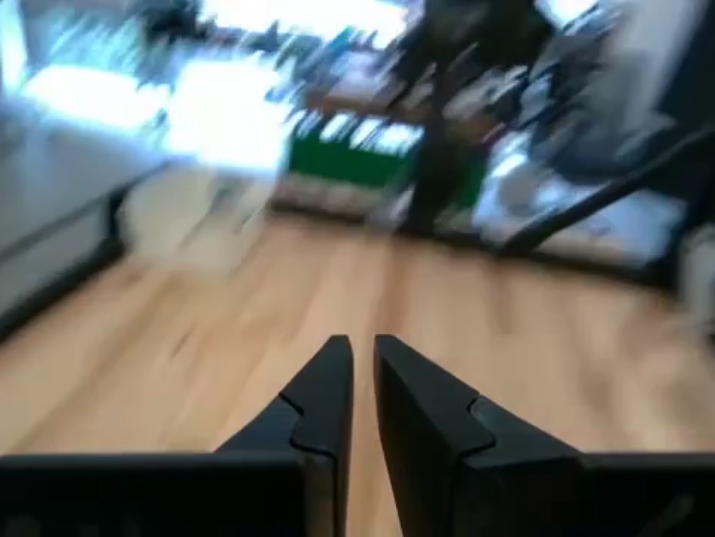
[request] What's the as-the-crow-flies distance from the surface at (186, 82) to the surface at (8, 112)?
1: 4.9 ft 2: 19.2 ft 3: 9.7 ft
[reply] 1
[request] For the log: distance between the surface at (63, 117) and the surface at (480, 484)?
1: 15.9 ft 2: 10.4 ft
[reply] 1
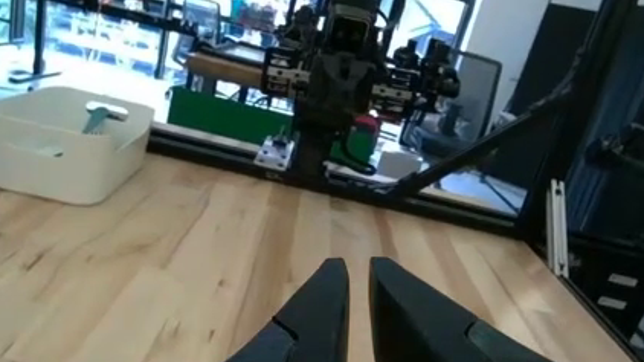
[request] What's the as-the-crow-flies distance from the surface at (255, 361) to the surface at (392, 182)?
1: 2.4 ft 2: 1.3 ft 3: 8.0 ft 4: 4.4 ft
[reply] 1
[request] For the log: distance between the surface at (380, 109) and the surface at (347, 194)?
1: 0.2 ft 2: 0.7 ft 3: 0.4 ft
[reply] 2
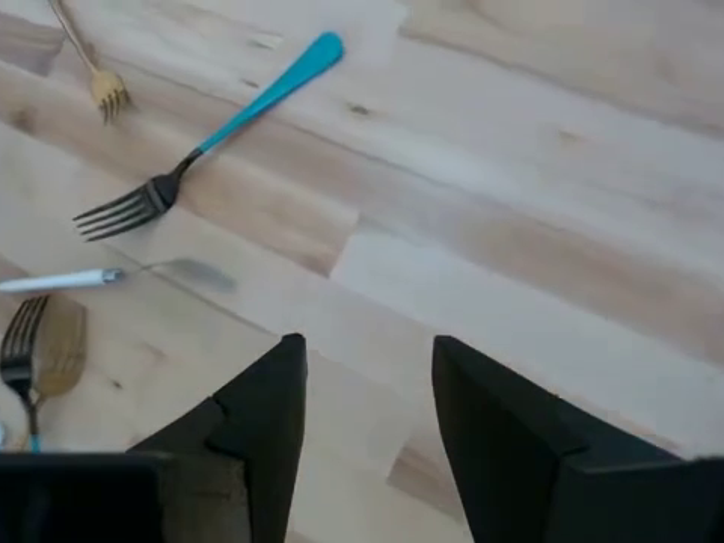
[request] What's the as-the-crow-flies distance from the surface at (100, 201) to the surface at (628, 42)?
1: 1.1 ft 2: 1.9 ft
[reply] 1
[request] For the log: distance between the surface at (638, 337) and the surface at (631, 177)?
1: 0.4 ft 2: 0.3 ft 3: 0.6 ft
[reply] 2
